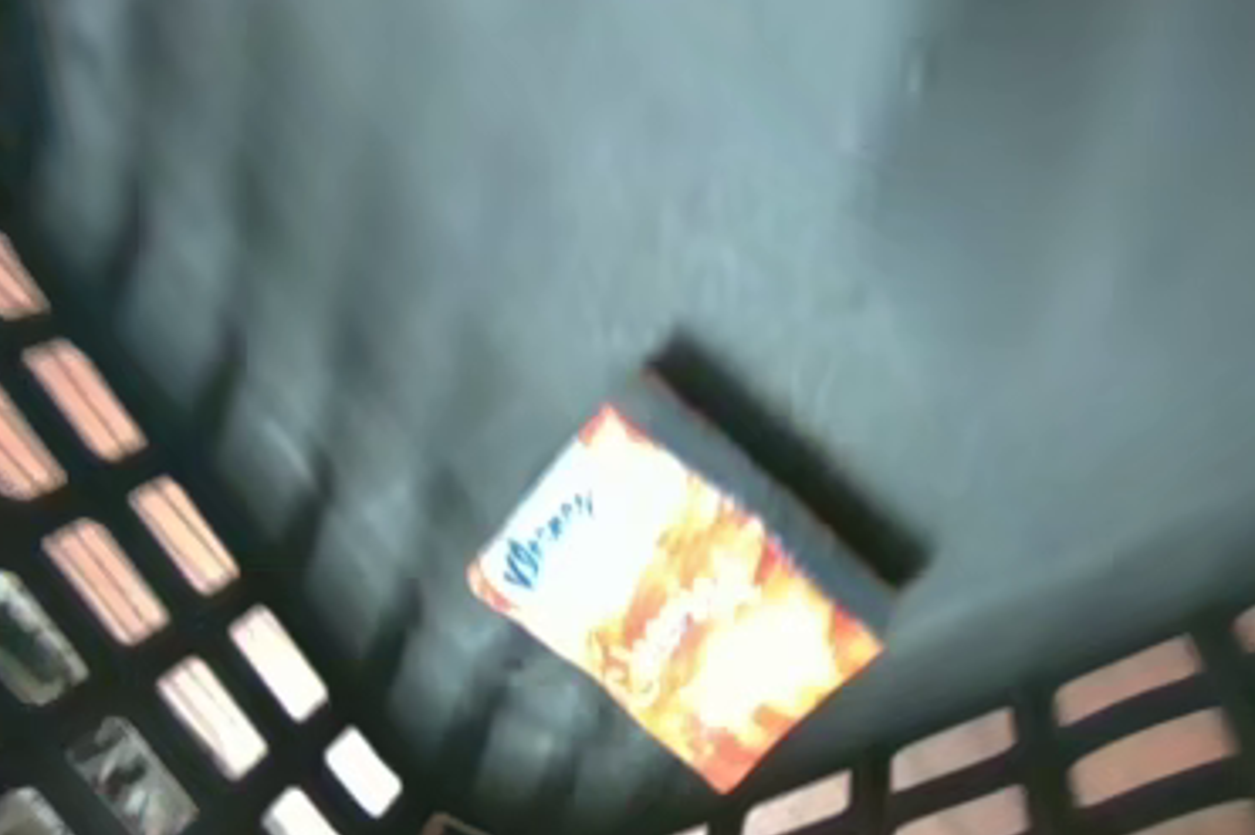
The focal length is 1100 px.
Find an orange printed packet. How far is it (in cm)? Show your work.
Location: (681, 593)
Edge pixels: (548, 470), (817, 702)
Size in pixels = √((817 − 548)² + (702 − 470)²) = 355 px
Real size ≈ 7.0 cm
Distance = focal length × real size / size in pixels = 1100 × 7.0 / 355 = 21.7 cm
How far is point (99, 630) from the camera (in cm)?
22.5
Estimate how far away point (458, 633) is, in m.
0.260
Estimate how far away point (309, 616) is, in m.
0.263
